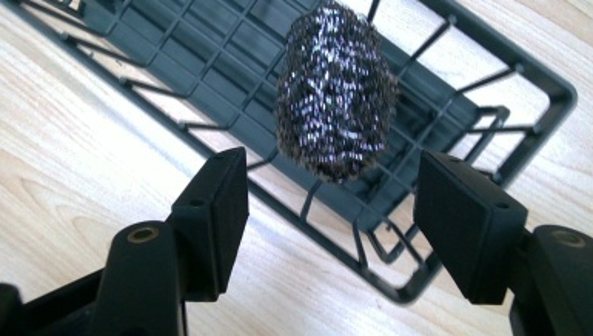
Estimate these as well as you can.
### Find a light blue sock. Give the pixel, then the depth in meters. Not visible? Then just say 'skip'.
skip

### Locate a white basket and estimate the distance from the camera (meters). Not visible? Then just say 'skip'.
skip

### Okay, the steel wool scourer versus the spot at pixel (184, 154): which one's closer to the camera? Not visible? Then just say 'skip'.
Between the steel wool scourer and the spot at pixel (184, 154), the one that comes first in depth is the steel wool scourer.

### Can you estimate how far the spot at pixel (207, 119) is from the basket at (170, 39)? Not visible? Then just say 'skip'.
The Euclidean distance from the basket at (170, 39) to the spot at pixel (207, 119) measures 0.052 m.

